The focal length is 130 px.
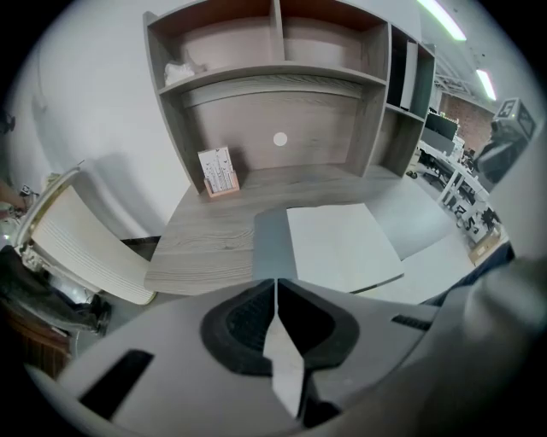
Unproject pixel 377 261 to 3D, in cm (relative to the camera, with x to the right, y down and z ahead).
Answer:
(21.0, 9.1, 21.5)

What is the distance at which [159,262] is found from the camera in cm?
24.4

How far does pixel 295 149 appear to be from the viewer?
470mm

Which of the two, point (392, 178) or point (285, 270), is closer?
point (285, 270)

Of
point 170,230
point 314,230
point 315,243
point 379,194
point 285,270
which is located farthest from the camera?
point 379,194

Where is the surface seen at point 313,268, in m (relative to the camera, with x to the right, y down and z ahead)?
(0.072, 0.097, 0.228)

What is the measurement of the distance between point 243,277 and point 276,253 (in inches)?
3.16

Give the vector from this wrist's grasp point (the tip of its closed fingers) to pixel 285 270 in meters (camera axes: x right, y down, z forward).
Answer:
(0.012, 0.047, 0.121)

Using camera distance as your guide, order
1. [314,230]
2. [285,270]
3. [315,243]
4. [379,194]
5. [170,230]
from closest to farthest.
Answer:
1. [285,270]
2. [315,243]
3. [314,230]
4. [170,230]
5. [379,194]

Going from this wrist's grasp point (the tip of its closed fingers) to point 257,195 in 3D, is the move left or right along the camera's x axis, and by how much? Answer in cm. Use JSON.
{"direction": "left", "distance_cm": 6.1}

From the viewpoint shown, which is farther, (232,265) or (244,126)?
(244,126)

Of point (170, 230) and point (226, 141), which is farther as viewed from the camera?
point (226, 141)

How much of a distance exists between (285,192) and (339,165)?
0.32m

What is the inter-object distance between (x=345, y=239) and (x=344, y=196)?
0.539 ft

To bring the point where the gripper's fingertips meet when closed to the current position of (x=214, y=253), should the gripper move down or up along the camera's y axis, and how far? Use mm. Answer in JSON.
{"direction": "down", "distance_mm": 27}

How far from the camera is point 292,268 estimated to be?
0.23 m

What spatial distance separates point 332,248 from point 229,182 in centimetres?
35.3

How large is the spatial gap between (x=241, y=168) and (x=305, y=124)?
0.30 m

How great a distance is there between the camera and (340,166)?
50.4cm

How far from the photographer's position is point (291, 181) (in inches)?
17.04

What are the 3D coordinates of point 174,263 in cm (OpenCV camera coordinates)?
(-23.2, 10.7, 24.4)

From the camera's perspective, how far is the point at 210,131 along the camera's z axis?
375mm

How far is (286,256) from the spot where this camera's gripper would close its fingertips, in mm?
144

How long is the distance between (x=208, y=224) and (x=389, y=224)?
488mm

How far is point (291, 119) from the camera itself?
38.5 centimetres

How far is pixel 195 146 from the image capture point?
14.84 inches

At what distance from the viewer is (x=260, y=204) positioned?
36.0 centimetres
